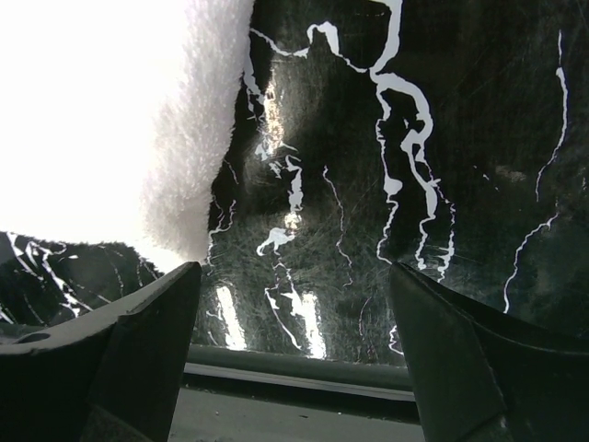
Query: distance from camera to the spot at x=510, y=187? Use a full sentence.
Result: Seen from the camera, the spot at x=510, y=187 lies at a depth of 12.9 cm.
Query: Is it the case that the spot at x=106, y=349 is closer to the camera than the spot at x=224, y=325?
Result: Yes.
Query: In the actual world, the spot at x=429, y=349 is how far from the spot at x=499, y=76? Use a full sentence.
Result: The spot at x=429, y=349 and the spot at x=499, y=76 sit about 8.8 cm from each other.
Query: If I'm looking through this camera, how far away is the spot at x=429, y=349? Use a full sentence.
Result: In camera coordinates, the spot at x=429, y=349 has a depth of 10.8 cm.
Query: Which is the more faraway one, the spot at x=499, y=76 or the spot at x=443, y=262? Use a full sentence.
Result: Of the spot at x=499, y=76 and the spot at x=443, y=262, the one sitting further away is the spot at x=443, y=262.
